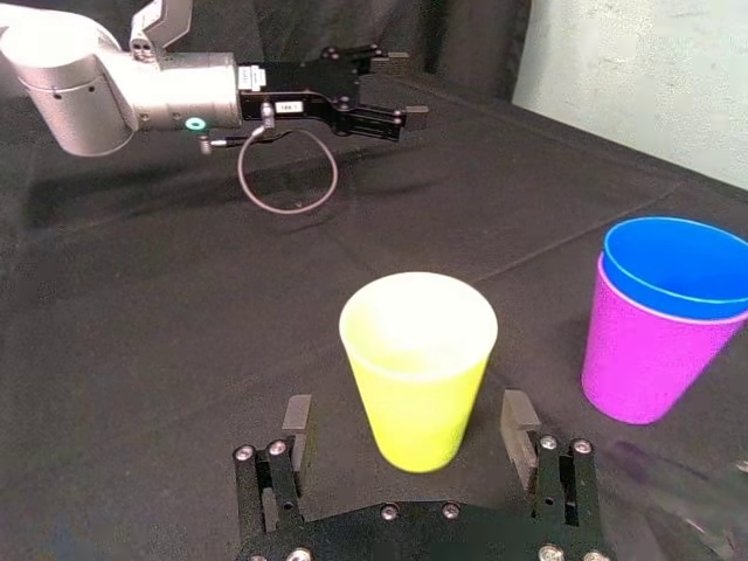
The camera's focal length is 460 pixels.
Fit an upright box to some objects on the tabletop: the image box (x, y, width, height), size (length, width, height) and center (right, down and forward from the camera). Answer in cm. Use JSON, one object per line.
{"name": "yellow cup", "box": [339, 272, 159, 200], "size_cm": [6.1, 6.0, 8.4], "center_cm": [2.0, 4.9, 21.1]}

